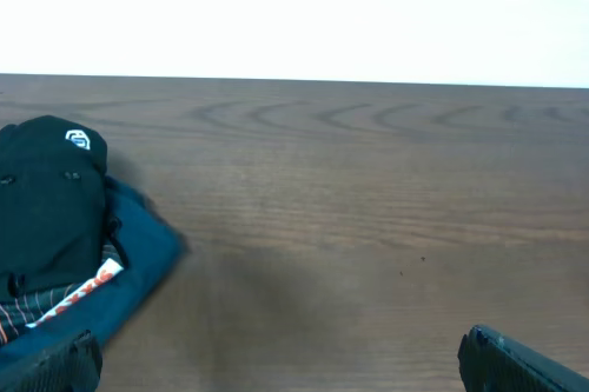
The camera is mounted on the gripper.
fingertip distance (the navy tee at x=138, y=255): 0.295 m
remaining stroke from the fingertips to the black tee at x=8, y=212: 0.198 m
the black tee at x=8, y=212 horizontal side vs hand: left
